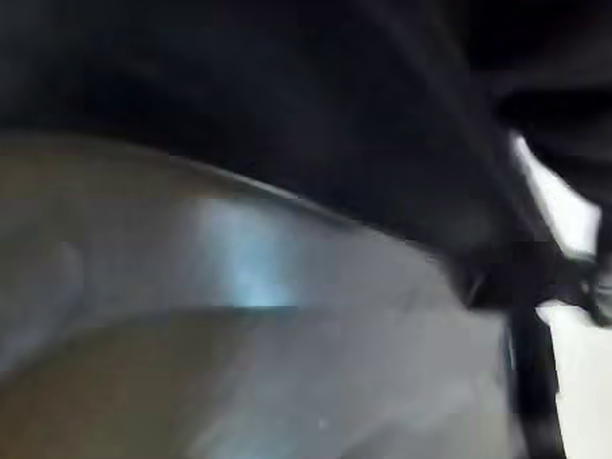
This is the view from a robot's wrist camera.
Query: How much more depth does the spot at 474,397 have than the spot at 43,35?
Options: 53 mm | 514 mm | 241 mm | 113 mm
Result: 53 mm
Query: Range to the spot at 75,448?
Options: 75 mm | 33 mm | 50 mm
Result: 75 mm
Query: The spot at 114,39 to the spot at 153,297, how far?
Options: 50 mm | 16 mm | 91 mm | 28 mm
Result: 50 mm
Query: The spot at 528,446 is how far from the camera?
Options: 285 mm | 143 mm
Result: 143 mm
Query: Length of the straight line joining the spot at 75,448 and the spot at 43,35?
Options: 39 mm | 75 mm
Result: 75 mm
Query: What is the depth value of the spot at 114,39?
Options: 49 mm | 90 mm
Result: 90 mm
